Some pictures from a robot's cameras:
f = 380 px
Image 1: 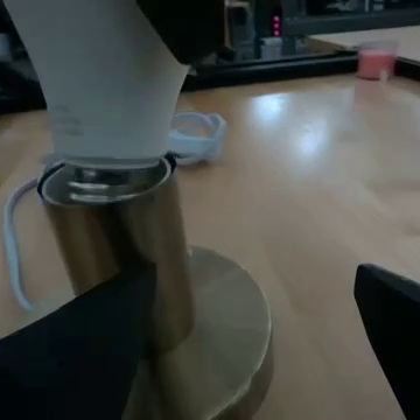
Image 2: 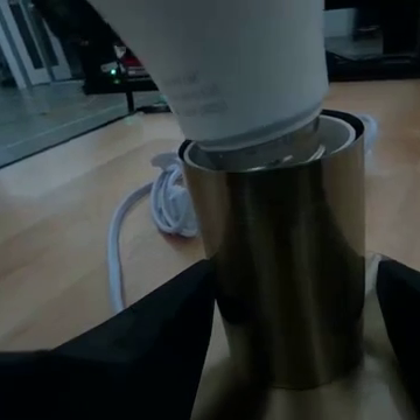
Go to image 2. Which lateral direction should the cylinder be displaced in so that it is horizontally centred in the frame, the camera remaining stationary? Left
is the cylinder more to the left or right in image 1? Left
